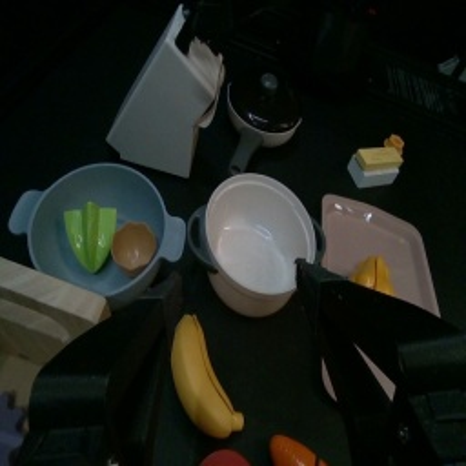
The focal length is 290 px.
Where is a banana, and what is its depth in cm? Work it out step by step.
Location: (197, 386)
Edges: (177, 389), (213, 372)
Size in the image = sqrt((213 - 177)**2 + (389 - 372)**2) = 40 px
Real size ~ 3.0 cm
Distance from the camera = focal length * real size / size in the image = 290 * 3.0 / 40 = 21.8 cm
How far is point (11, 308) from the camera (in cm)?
16.0
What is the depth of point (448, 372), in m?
0.07
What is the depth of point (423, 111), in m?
0.57
